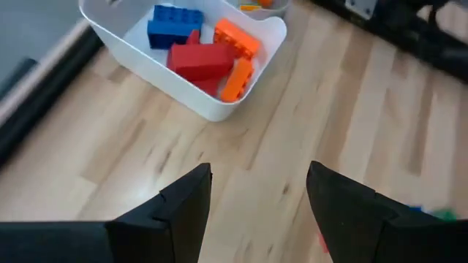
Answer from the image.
If you had to nudge the red block @ x=202, y=62 out of the gripper's reach, which direction, right or left, in the camera frame would you nudge it?
Answer: left
If air were blown at the white tray @ x=118, y=19 from the outside inward toward the photo's middle, which way would the white tray @ x=118, y=19 be pushed, left or right?
Answer: right
Of the gripper's left or right sides in the wrist camera view, which one lacks the red block @ x=202, y=62?
Answer: right
